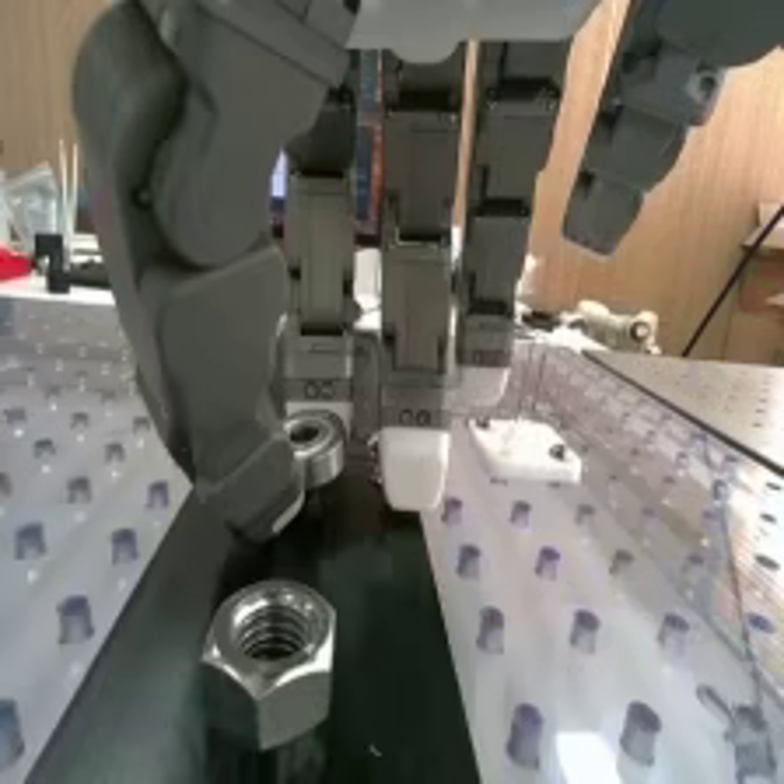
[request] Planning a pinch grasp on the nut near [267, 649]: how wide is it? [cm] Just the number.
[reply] 1.7
